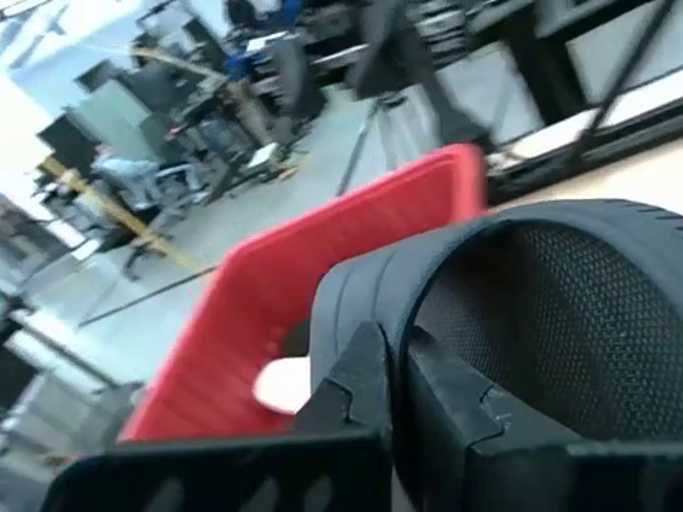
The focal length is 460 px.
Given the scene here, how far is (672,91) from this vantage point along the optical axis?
701 mm

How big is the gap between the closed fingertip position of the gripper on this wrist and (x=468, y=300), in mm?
45

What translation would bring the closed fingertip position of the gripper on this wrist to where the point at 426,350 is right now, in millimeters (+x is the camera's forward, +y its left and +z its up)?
(-21, -3, 2)

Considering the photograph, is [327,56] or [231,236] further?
[231,236]

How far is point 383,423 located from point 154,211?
5495mm

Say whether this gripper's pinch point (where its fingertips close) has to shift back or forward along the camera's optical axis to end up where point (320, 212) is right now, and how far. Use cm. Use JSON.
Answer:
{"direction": "forward", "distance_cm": 54.4}

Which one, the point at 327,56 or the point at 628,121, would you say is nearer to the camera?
the point at 327,56

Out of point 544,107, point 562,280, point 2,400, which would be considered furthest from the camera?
point 2,400

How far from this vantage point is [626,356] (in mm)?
114

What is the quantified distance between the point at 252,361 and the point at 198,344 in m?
0.101

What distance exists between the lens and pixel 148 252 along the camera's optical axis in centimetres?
506.7

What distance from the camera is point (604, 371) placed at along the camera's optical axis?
119 mm

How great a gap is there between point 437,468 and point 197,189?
554.6 cm

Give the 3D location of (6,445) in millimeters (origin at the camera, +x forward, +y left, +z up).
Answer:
(2440, 1762, -1000)

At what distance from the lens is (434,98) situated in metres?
0.713

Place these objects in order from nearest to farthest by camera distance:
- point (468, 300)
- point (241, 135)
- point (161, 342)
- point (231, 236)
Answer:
1. point (468, 300)
2. point (161, 342)
3. point (231, 236)
4. point (241, 135)

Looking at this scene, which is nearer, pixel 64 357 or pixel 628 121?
pixel 628 121

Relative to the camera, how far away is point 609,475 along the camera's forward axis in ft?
0.110

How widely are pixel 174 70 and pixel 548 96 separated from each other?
371.9 centimetres

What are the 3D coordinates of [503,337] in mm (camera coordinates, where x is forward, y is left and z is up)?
(141, -50, -25)

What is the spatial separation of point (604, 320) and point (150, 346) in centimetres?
355.8

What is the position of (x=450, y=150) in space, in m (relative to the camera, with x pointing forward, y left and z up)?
(0.555, -0.132, 0.128)

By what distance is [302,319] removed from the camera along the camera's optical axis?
78.1cm

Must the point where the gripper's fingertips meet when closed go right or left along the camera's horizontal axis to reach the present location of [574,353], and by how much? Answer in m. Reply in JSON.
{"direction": "right", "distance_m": 0.051}

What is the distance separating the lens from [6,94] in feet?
16.274

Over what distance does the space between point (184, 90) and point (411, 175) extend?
404.7cm

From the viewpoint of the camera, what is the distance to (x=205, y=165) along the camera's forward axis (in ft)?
18.291
